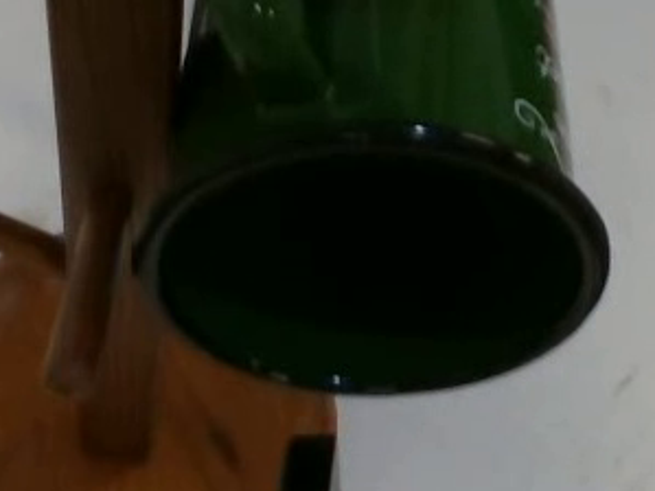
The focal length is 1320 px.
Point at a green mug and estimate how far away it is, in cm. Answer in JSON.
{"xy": [373, 229], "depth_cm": 29.6}
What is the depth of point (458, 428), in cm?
48.9
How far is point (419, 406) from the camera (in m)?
0.491
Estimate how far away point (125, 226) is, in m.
0.279
